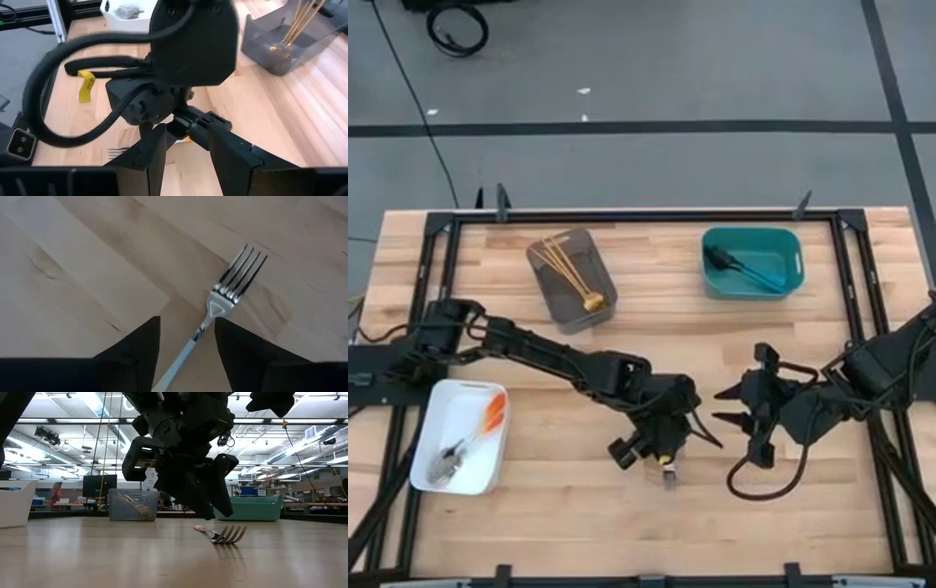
### I want to know how far the fork at pixel (x=228, y=291) is from the camera.
0.133 m

### Camera-to-point at (x=128, y=258) range?
0.150 m

### Relative to the camera, is the point at (x=20, y=206) farther off than the point at (x=254, y=271)?
yes

